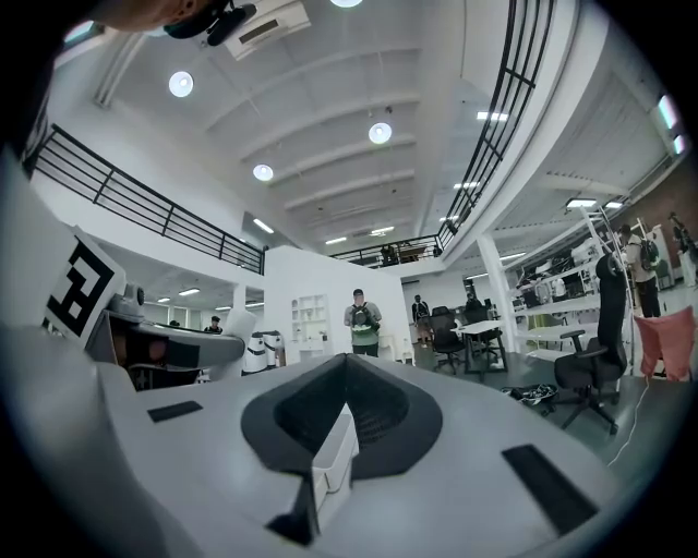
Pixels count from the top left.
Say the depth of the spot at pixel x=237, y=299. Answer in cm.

Roughly 361.8 centimetres

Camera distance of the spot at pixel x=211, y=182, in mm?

Roughly 3125 millimetres

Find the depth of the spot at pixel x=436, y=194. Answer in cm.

Roughly 603.9 centimetres

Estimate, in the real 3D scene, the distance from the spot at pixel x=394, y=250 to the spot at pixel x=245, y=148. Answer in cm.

Roughly 565.6 centimetres

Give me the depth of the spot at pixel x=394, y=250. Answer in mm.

Roughly 5631 millimetres

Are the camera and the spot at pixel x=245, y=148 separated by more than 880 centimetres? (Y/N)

N

